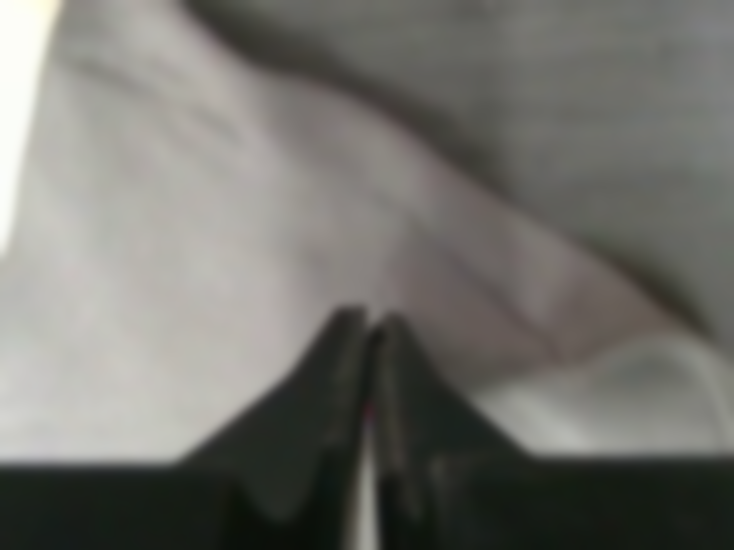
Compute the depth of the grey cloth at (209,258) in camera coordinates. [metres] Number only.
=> 0.16
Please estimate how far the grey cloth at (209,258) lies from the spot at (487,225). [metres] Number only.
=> 0.05
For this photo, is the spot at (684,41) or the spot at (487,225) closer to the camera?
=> spot at (684,41)
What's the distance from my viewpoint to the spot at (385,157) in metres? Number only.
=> 0.15
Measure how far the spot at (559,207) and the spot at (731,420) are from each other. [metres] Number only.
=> 0.05
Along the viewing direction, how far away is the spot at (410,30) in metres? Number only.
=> 0.14
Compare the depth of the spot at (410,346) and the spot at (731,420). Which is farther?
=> spot at (731,420)
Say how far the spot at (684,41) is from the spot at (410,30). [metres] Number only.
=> 0.04
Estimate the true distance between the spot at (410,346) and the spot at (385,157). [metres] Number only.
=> 0.04
